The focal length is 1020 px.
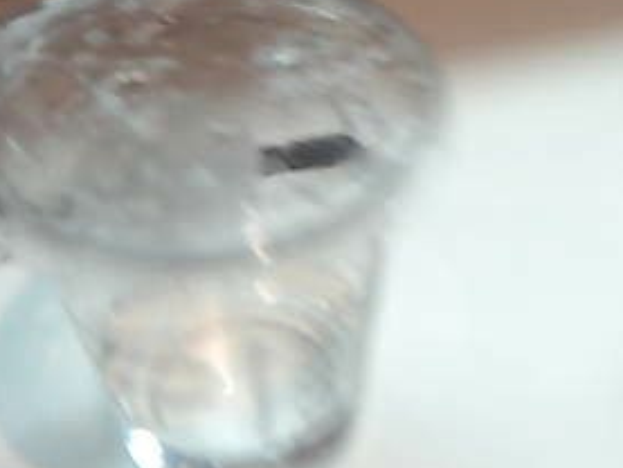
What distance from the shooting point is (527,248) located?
0.321 meters

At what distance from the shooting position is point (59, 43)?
20.9 cm

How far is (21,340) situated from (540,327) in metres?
0.148

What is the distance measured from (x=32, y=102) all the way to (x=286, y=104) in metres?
0.047

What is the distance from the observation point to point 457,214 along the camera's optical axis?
1.093 ft

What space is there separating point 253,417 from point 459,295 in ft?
0.297

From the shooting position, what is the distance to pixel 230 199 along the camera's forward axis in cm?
18.7

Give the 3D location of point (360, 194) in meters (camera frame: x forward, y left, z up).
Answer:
(0.188, -0.009, 0.007)

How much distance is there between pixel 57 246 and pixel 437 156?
19.7cm

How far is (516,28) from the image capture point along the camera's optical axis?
0.415m

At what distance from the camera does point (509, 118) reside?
371 mm

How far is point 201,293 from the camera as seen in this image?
190 millimetres

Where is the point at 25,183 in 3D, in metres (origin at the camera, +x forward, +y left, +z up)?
(0.186, 0.049, 0.009)

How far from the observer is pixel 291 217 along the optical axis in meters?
0.185

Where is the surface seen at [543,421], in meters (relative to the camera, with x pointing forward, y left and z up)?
(0.272, -0.063, -0.051)

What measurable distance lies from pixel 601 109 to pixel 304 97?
0.201 m

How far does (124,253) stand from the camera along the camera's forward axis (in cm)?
17.7
